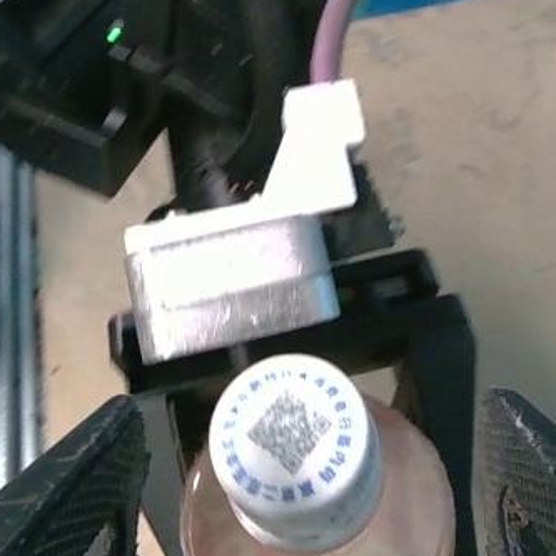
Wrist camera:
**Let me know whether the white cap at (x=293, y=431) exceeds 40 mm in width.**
no

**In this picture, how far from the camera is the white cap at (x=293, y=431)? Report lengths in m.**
0.115 m

